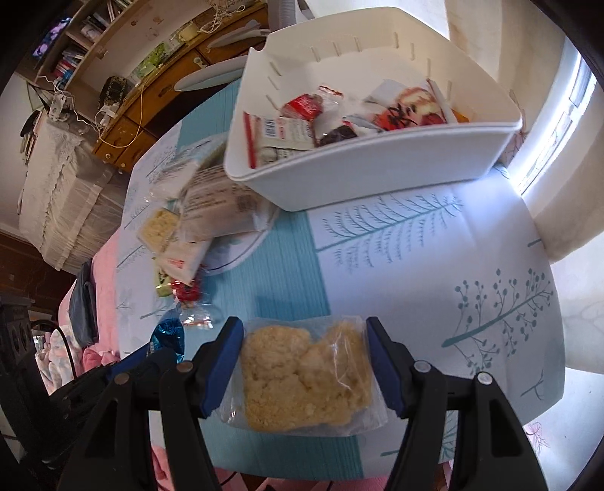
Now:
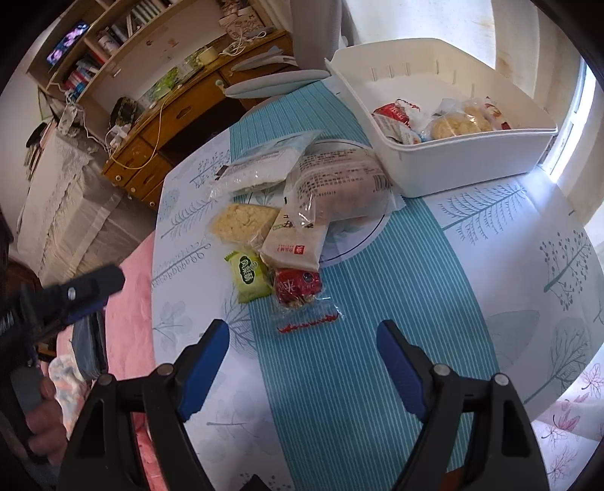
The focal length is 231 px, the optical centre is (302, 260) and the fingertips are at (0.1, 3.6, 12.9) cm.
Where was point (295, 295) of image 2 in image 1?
[181, 300]
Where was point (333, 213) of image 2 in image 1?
[205, 233]
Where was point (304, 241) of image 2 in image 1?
[185, 256]
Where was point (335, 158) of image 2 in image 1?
[215, 175]
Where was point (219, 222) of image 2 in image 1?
[145, 228]
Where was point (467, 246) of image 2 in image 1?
[341, 274]
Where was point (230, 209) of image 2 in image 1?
[156, 215]
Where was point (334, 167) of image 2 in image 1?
[209, 187]
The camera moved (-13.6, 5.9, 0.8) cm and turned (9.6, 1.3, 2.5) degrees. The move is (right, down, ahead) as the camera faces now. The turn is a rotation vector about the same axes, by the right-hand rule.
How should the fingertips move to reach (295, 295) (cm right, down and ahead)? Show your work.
Same point in image 1: (181, 300)
Lens distortion: too large to triangulate
Depth ≈ 21.4 cm
Right of the camera = (x − centre x) × depth / focal length = (295 − 302) × 21.4 / 231 = -0.6 cm
Down from the camera = (y − centre y) × depth / focal length = (295 − 260) × 21.4 / 231 = 3.2 cm
From the fingertips = (right, down, depth) − fingertips = (-0.6, 3.2, 21.4) − (0.1, 3.6, 12.9) = (-0.7, -0.4, 8.5) cm
If I closed now, would that point be between the fingertips? no
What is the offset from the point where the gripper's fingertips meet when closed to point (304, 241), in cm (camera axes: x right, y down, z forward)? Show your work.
Same point in image 1: (185, 256)
Lens distortion: too large to triangulate
Depth ≈ 21.8 cm
Right of the camera = (x − centre x) × depth / focal length = (304 − 302) × 21.8 / 231 = 0.2 cm
Down from the camera = (y − centre y) × depth / focal length = (241 − 260) × 21.8 / 231 = -1.8 cm
From the fingertips = (right, down, depth) − fingertips = (0.2, -1.8, 21.8) − (0.1, 3.6, 12.9) = (0.1, -5.4, 8.9) cm
If I closed now, would that point be between the fingertips? no
